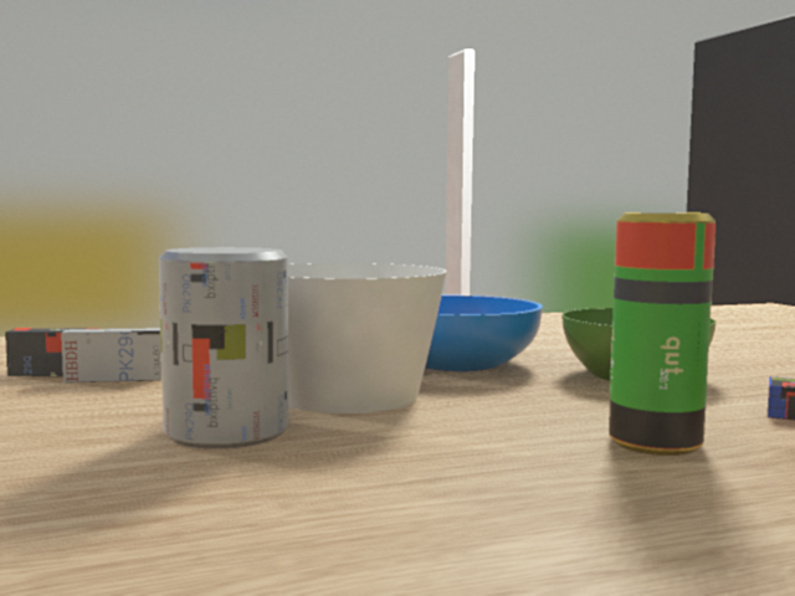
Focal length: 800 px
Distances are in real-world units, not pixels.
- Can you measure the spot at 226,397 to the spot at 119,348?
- About 8 inches
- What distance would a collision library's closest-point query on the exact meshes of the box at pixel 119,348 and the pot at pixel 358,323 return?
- About 4 inches
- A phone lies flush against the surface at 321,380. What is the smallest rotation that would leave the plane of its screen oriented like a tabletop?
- About 77°
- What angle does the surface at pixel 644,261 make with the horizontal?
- About 90°
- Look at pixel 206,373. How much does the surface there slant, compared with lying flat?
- About 90°
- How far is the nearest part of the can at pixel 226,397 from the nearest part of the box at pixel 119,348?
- About 5 inches
